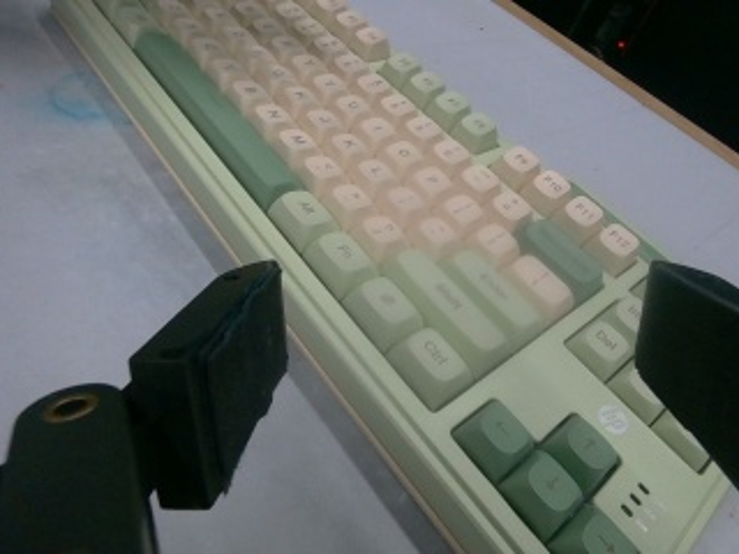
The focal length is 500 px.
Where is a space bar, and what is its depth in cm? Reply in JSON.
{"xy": [255, 162], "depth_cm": 18.6}
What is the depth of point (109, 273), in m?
0.17
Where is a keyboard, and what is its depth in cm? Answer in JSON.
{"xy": [465, 268], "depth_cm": 17.9}
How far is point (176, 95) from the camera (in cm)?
20.9
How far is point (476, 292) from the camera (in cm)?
17.4
